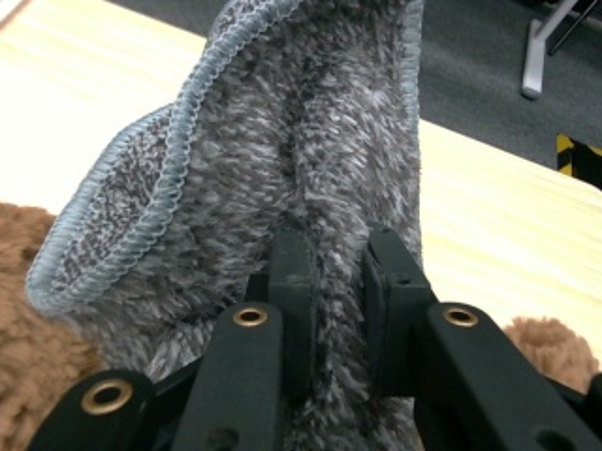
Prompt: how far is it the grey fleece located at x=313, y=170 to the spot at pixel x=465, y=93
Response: 157.6cm

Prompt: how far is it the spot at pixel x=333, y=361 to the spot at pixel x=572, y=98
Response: 194.6cm

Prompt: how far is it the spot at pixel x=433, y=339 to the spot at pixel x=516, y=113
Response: 166.9cm

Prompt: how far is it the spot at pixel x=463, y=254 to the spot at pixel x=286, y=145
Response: 25.2cm

